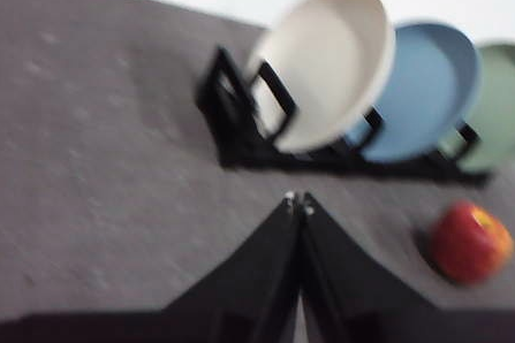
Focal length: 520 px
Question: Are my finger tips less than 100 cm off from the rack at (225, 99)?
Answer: yep

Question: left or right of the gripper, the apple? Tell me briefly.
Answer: Easy: right.

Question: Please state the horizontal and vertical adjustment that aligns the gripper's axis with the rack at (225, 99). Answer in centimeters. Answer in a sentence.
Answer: Move 7.8 cm left and 11.5 cm down.

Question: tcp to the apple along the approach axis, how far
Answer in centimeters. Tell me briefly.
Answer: Around 30.2 cm forward.

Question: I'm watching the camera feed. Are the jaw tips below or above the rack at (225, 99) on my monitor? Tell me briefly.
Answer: In the frame, the jaw tips are below the rack at (225, 99).

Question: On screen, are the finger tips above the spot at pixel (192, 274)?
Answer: Yep.

